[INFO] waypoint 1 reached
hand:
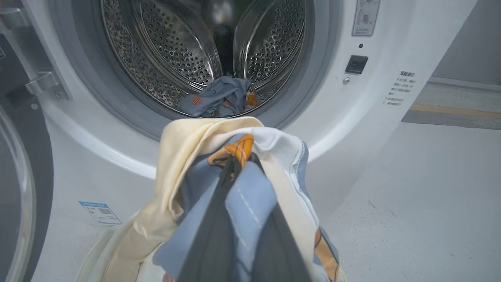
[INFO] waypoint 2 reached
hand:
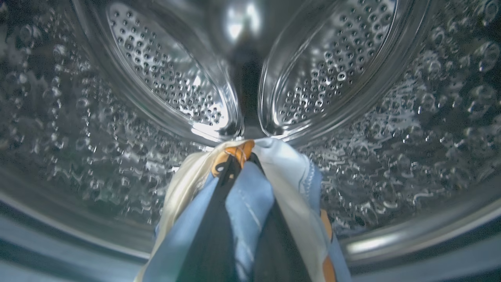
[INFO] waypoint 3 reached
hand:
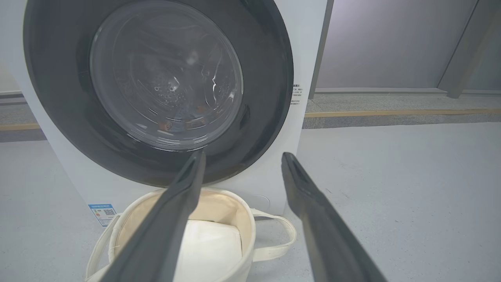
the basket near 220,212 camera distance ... 53.9 cm
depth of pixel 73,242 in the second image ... 14.6 cm
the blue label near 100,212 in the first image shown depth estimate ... 44.0 cm
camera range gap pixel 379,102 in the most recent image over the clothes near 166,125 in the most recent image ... 96.1 cm
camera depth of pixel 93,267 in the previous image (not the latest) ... 14.6 cm
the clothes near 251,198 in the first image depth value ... 7.5 cm
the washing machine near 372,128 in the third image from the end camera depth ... 28.8 cm
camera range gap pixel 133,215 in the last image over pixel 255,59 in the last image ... 9.3 cm
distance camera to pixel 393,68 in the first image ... 22.9 cm
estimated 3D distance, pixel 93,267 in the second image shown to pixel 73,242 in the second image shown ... 2.6 cm
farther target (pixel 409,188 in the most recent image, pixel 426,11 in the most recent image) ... pixel 426,11 in the most recent image
